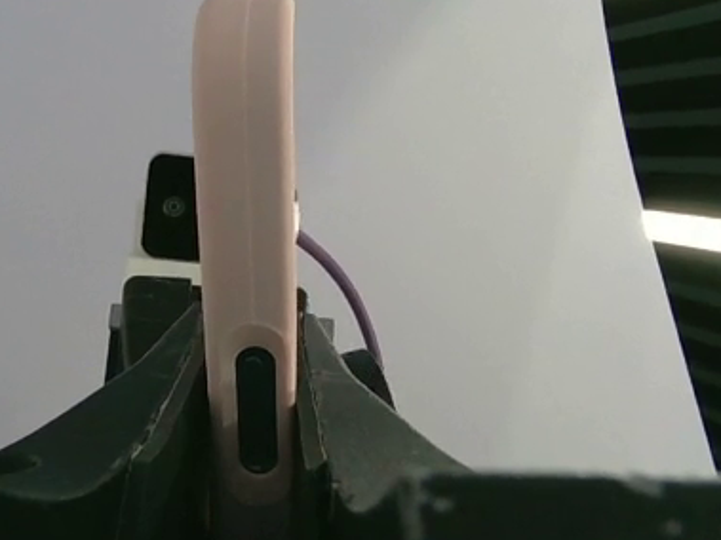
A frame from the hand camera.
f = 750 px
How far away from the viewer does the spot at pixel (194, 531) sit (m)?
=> Roughly 0.100 metres.
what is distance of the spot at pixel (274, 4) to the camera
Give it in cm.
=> Roughly 9.0 centimetres.
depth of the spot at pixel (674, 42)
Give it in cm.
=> Roughly 241.9 centimetres.
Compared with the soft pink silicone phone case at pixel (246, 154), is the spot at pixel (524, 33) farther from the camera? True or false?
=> True.
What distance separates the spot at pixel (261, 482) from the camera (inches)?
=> Roughly 3.8 inches.
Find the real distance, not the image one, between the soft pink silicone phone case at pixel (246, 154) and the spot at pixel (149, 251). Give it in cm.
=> Roughly 20.3 centimetres.
